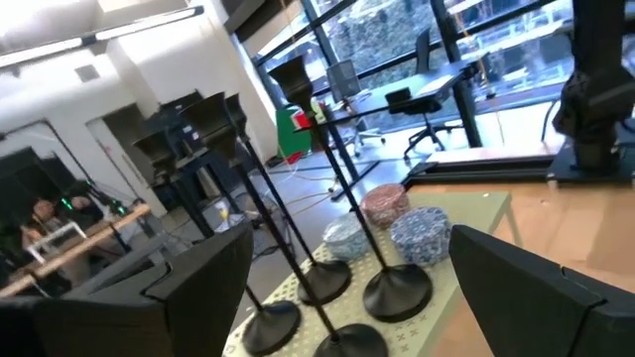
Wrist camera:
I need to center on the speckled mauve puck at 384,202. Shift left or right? I'm going with right.
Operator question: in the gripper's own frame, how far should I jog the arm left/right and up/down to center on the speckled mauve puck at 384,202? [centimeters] Go 7.2 centimeters to the right and 11.3 centimeters down.
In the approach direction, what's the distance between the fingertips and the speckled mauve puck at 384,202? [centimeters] 28.7 centimeters more.
